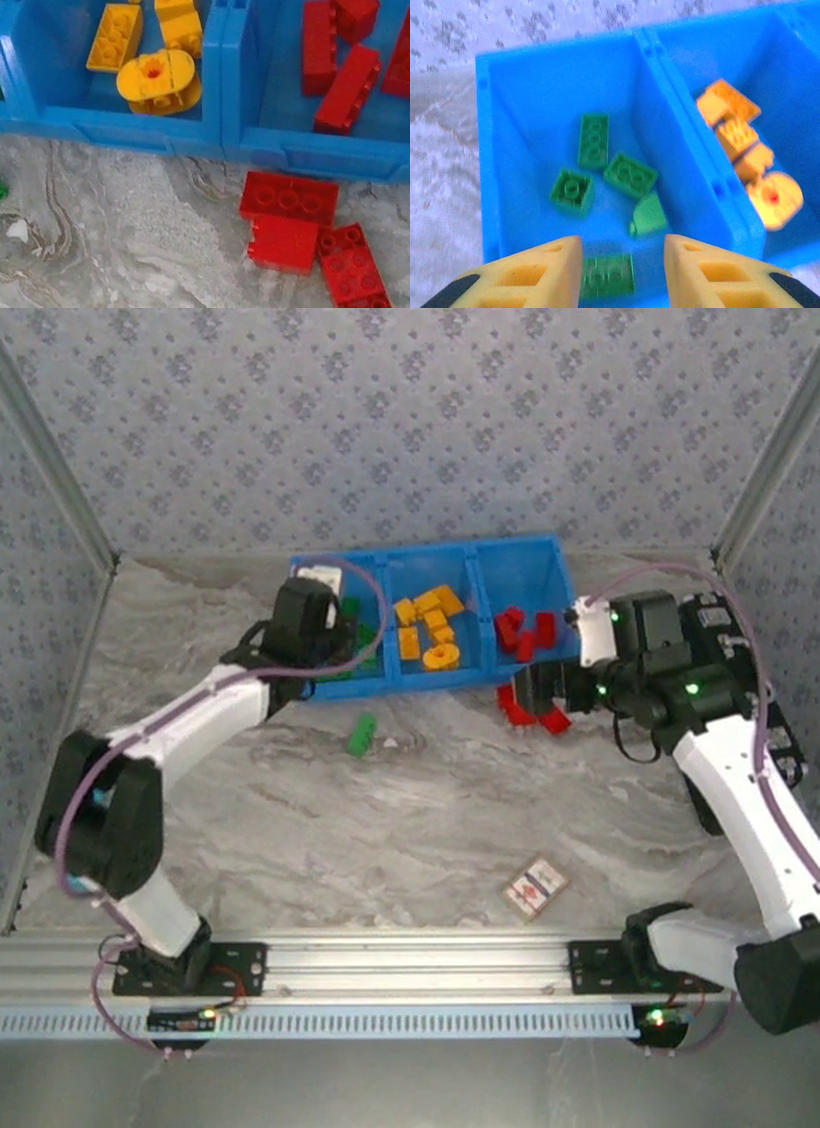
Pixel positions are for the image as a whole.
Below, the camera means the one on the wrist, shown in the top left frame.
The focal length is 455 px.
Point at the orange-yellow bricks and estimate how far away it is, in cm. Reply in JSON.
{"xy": [118, 32], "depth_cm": 38.7}
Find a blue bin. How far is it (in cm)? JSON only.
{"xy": [128, 127], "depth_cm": 32.3}
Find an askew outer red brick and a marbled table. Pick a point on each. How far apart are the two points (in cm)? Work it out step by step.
Askew outer red brick: pixel (356, 275), depth: about 29.3 cm
Marbled table: pixel (93, 307), depth: about 34.9 cm
Difference across the image: about 18.3 cm
Depth difference = 34.9 - 29.3 = 5.6 cm
Straight-line distance = sqrt(difference across the image^2 + depth difference^2) = sqrt(18.3^2 + 5.6^2) = 19.1 cm
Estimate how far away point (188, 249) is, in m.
0.344
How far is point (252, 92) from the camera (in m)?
0.311
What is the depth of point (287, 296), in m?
0.318
